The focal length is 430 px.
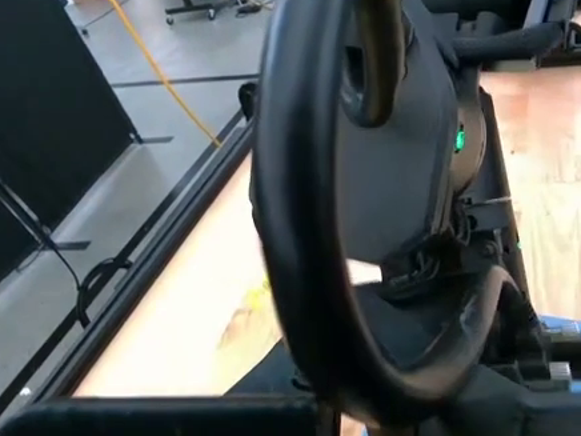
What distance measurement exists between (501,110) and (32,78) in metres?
2.273

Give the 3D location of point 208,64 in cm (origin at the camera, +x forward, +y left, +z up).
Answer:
(352.5, 66.4, 124.3)

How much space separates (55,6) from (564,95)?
2.499 m

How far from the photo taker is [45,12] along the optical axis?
2.191 m

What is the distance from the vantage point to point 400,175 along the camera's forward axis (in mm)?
113

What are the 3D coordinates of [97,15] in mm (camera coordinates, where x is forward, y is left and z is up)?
(5224, 2315, 2436)

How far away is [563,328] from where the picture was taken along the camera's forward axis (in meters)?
0.294

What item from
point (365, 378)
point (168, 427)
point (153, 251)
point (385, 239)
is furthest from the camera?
point (153, 251)

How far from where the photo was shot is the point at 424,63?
114 millimetres

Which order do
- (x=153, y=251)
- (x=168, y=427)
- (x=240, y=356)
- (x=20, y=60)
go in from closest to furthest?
(x=168, y=427) → (x=240, y=356) → (x=153, y=251) → (x=20, y=60)

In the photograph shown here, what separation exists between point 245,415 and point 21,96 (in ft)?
8.128

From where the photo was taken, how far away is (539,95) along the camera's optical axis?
1.751 feet

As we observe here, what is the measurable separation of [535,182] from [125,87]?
12.367ft

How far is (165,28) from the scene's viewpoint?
4.627 m

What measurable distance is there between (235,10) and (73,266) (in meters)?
3.425

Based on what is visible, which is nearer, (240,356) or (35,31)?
(240,356)

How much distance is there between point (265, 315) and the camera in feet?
1.313

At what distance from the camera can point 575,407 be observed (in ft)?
0.113

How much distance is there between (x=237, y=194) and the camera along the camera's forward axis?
553 mm

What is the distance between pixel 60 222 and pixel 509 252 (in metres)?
2.463

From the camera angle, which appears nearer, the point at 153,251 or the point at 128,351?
the point at 128,351

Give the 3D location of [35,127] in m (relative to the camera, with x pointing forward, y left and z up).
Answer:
(2.132, 1.254, 0.445)
